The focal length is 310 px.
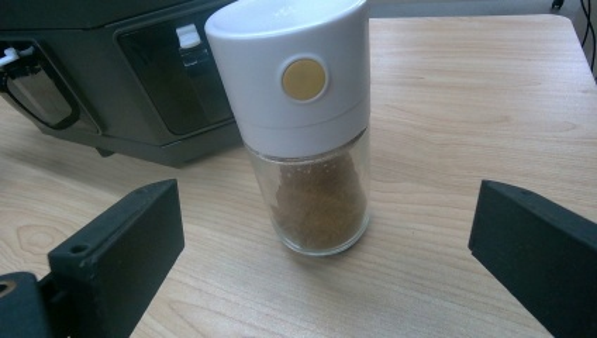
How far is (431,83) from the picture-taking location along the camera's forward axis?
1.014 ft

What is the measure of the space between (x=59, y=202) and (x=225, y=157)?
0.139m

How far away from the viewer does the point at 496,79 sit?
0.976 ft

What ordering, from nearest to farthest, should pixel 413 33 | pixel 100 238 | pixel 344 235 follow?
pixel 100 238, pixel 344 235, pixel 413 33

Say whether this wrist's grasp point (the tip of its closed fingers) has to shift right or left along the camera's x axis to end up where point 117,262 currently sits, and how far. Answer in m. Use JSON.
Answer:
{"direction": "left", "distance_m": 0.046}

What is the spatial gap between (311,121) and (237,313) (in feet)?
0.357

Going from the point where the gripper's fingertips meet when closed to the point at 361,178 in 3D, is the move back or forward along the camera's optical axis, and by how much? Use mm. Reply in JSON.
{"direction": "forward", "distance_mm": 30}

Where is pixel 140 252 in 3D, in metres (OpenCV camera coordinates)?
(-0.036, 0.019, 0.070)

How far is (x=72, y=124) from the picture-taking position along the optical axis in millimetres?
255

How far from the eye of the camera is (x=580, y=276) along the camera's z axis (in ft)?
0.203

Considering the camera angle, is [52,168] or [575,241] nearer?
[575,241]

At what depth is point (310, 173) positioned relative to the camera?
0.124 meters

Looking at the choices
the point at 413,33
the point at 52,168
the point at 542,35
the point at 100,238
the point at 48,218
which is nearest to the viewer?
the point at 100,238

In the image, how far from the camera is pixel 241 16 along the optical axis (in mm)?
106

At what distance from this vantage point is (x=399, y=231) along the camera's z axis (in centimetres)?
18.0

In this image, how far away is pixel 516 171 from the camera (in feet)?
0.667

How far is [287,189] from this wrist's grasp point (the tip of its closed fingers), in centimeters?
2.5

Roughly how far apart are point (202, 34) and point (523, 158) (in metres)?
0.231

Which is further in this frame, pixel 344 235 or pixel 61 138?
pixel 61 138

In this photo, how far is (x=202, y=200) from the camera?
0.740ft

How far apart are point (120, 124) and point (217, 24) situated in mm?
177

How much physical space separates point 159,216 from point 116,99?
6.92 inches

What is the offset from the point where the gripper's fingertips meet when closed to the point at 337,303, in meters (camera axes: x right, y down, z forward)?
(0.011, 0.061, 0.040)

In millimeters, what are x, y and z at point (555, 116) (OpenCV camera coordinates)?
(205, -42, 242)

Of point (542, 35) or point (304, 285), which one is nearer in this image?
point (304, 285)

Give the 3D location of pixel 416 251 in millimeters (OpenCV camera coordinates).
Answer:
(65, 46, 169)

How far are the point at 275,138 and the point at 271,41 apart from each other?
0.115ft
